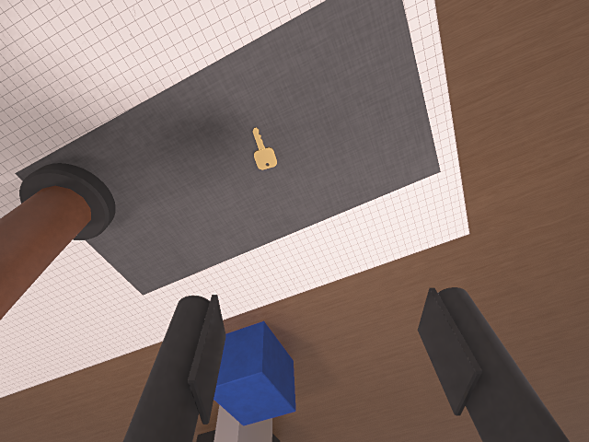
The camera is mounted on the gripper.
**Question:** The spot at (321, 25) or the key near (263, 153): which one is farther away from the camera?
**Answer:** key near (263, 153)

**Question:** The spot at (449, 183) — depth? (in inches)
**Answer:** 14.7

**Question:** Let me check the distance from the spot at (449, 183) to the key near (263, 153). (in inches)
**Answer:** 8.8

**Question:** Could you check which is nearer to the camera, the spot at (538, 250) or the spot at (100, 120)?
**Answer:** spot at (100, 120)

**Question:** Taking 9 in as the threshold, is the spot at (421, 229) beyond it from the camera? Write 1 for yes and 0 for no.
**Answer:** 1

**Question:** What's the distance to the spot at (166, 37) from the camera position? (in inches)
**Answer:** 11.0

